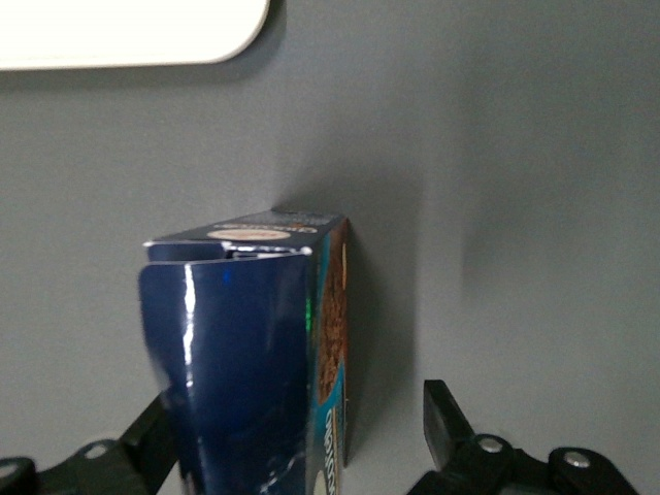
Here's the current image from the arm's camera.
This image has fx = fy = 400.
Could you check if the cookie box @ (241,360) is closer to the camera than 0.07m?
Answer:
No.
how far is the cookie box @ (241,360) from the tray @ (124,30) in real life
Tell me briefly.
Answer:
The tray @ (124,30) and the cookie box @ (241,360) are 0.196m apart.
What's the depth of the tray @ (124,30) in this frame? Tell me briefly.
Answer:
Relative to the camera, the tray @ (124,30) sits at a depth of 0.204m.
